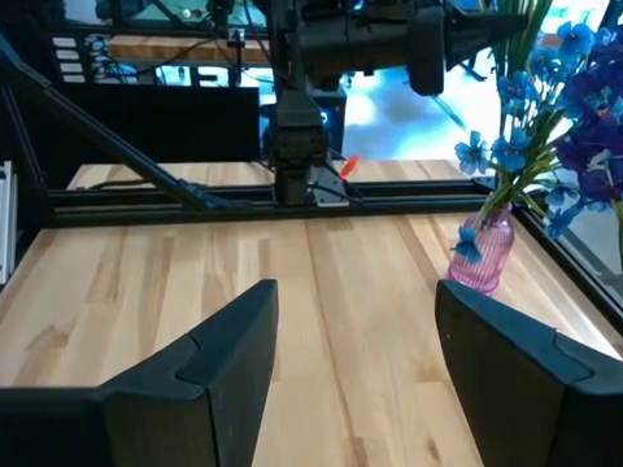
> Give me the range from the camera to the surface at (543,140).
Somewhere near 36.1 cm.
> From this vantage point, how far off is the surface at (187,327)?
Somewhere near 47.7 cm.
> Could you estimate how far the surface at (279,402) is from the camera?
That's 40.7 cm.
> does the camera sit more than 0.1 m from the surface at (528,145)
yes
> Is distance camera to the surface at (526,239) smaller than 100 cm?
yes
